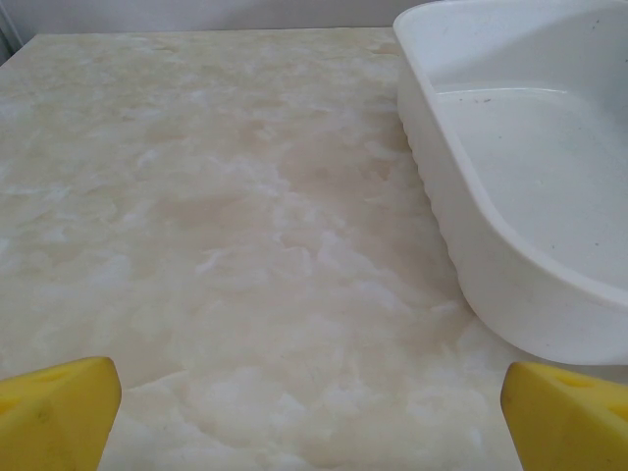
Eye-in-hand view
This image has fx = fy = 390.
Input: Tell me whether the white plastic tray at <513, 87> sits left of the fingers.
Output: No.
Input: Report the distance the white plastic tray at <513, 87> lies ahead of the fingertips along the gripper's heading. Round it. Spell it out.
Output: Twenty-five centimetres.
